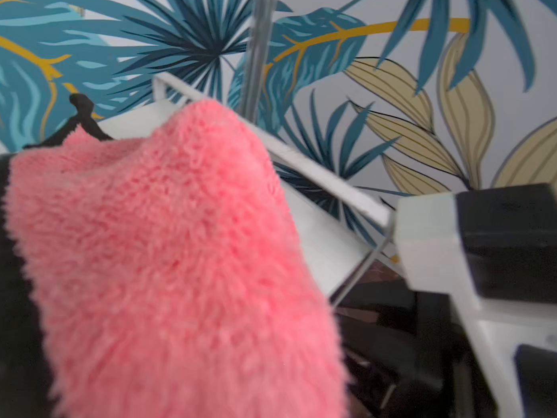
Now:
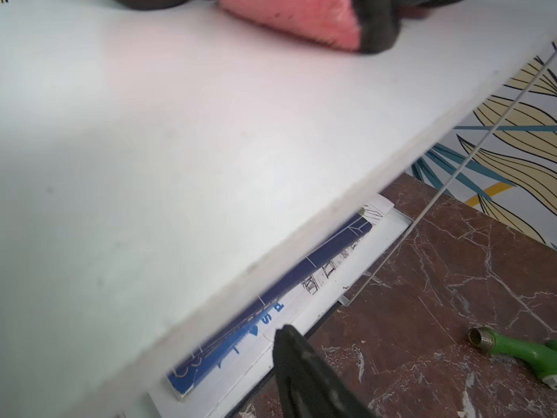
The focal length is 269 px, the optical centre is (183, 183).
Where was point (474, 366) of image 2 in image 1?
out of view
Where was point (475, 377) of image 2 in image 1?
out of view
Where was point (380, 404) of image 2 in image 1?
out of view
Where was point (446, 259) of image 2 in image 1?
hidden
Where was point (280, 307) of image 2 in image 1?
out of view
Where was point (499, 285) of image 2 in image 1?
hidden
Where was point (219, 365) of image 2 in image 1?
out of view
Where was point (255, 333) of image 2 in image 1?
out of view
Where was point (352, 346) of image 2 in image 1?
out of view
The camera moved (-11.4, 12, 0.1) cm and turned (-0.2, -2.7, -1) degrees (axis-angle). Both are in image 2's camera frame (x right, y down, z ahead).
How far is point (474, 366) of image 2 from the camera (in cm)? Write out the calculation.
Match in image 1: out of view, so can't triangulate
Depth ≈ 32.9 cm
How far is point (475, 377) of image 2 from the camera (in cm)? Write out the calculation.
Match in image 1: out of view, so can't triangulate
Depth ≈ 32.2 cm
